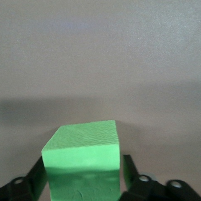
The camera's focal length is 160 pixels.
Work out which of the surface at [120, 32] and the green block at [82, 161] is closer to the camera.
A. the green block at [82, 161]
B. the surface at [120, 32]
A
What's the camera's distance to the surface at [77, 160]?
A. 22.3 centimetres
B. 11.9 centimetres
B
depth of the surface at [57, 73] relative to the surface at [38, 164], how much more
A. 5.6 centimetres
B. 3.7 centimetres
B
